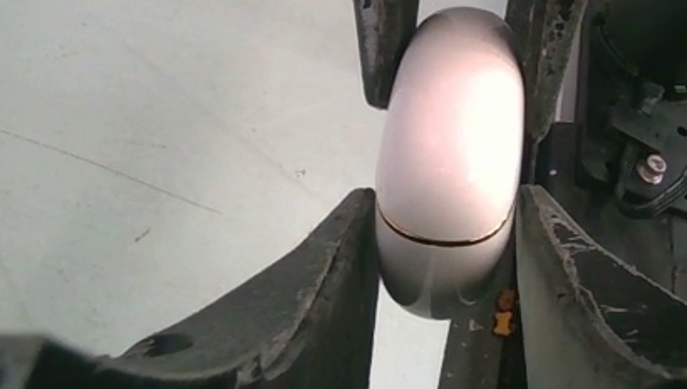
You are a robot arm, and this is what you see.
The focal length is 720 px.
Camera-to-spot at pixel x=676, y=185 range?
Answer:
Estimated at 11.8 inches.
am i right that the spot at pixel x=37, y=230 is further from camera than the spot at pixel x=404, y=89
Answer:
Yep.
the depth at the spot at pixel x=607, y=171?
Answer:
12.4 inches.
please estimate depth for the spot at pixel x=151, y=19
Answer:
It's 12.4 inches away.
